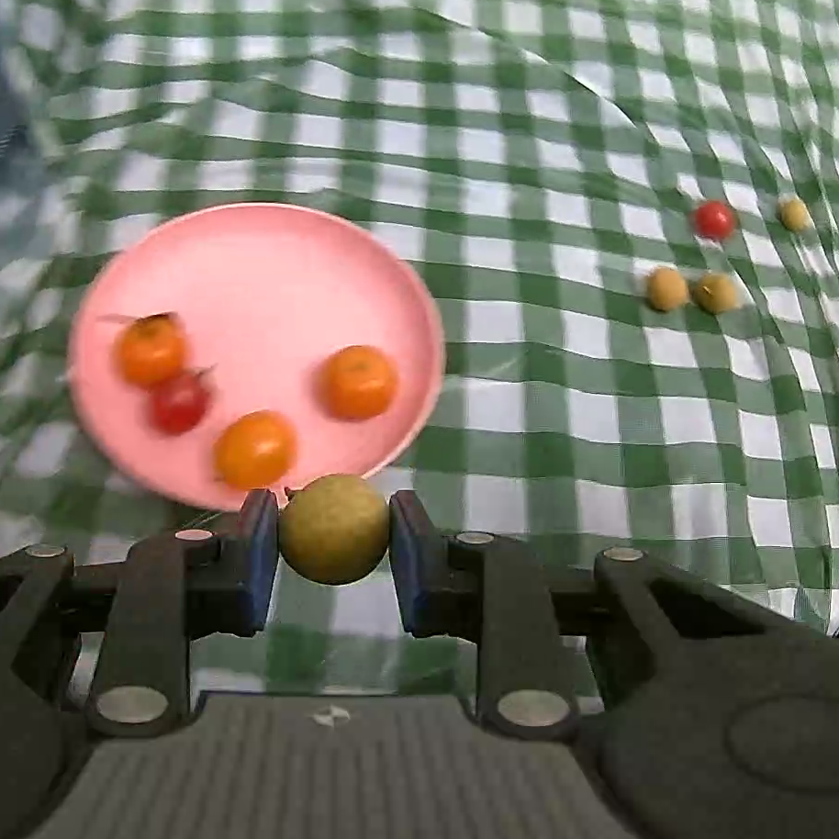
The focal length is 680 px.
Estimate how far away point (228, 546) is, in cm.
10.7
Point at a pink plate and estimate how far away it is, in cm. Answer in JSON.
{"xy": [263, 270], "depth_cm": 40.7}
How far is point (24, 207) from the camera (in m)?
0.41
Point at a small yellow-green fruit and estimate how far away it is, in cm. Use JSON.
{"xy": [334, 527], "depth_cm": 12.9}
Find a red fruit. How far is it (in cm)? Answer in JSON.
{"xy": [713, 219], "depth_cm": 45.0}
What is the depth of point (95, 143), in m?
0.47
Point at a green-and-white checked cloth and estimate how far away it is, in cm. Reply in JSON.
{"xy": [539, 4], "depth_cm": 55.2}
